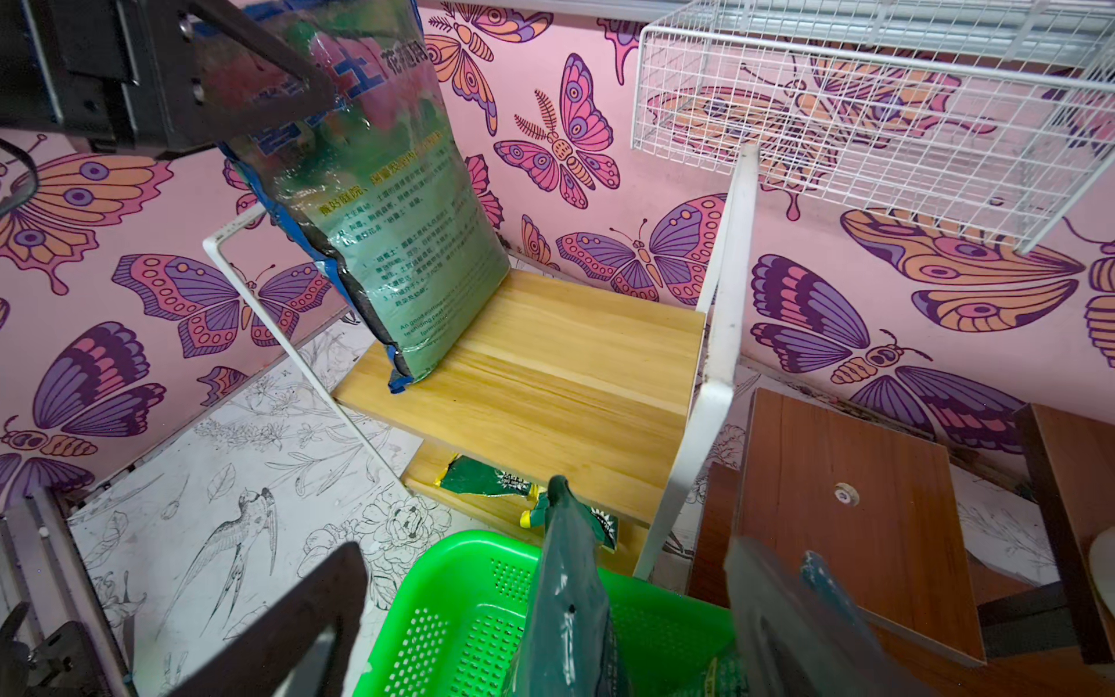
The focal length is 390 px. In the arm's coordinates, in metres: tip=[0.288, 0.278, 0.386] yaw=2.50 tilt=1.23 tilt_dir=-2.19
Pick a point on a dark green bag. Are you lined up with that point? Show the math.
Dark green bag: at (566, 604)
Spot straight below the gripper: (558, 631)
Gap right in the picture ≈ 0.003 m
Gap up in the picture ≈ 0.007 m
Picture right, in the arm's axes = (cos(yaw), sin(yaw)) = (cos(2.50), sin(2.50)) = (-0.801, 0.598)
Picture up, in the arm's axes = (-sin(yaw), cos(yaw)) = (-0.598, -0.801)
Move = gap right * picture right + gap up * picture up = 0.003 * (-0.801, 0.598) + 0.007 * (-0.598, -0.801) = (-0.007, -0.004) m
Target = tip + move = (0.288, 0.278) + (-0.007, -0.004) = (0.281, 0.274) m
Distance to move = sqrt((-0.007)^2 + (-0.004)^2) = 0.008 m
Lined up (within 0.02 m)? 0.008 < 0.02, so yes
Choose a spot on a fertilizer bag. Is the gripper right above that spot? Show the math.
Fertilizer bag: at (392, 242)
Spot straight below the gripper: (558, 631)
Gap right in the picture ≈ -0.113 m
Gap up in the picture ≈ 0.204 m
Picture right, in the arm's axes = (cos(yaw), sin(yaw)) = (cos(2.50), sin(2.50)) = (-0.801, 0.598)
Picture up, in the arm's axes = (-sin(yaw), cos(yaw)) = (-0.598, -0.801)
Move = gap right * picture right + gap up * picture up = -0.113 * (-0.801, 0.598) + 0.204 * (-0.598, -0.801) = (-0.031, -0.231) m
Target = tip + move = (0.288, 0.278) + (-0.031, -0.231) = (0.257, 0.047) m
Distance to move = sqrt((-0.031)^2 + (-0.231)^2) = 0.233 m
Lined up (within 0.02 m)? 0.233 >= 0.02, so no
